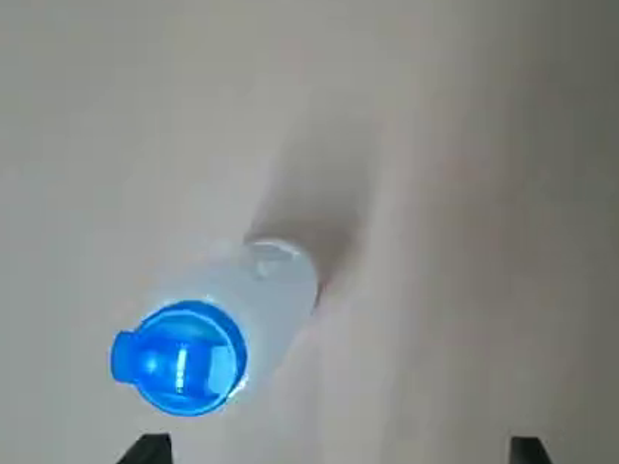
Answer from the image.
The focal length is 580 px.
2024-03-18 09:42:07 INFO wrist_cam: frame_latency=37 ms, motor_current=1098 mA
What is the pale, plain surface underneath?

The bottle

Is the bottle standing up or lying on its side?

It looks upright

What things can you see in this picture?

A whitish bottle with a blue lid on a pale surface, with two dark gripper tips at the bottom edge.

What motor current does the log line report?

The log line reports a motor current of 1098 mA.

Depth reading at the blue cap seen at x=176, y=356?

11.9 inches

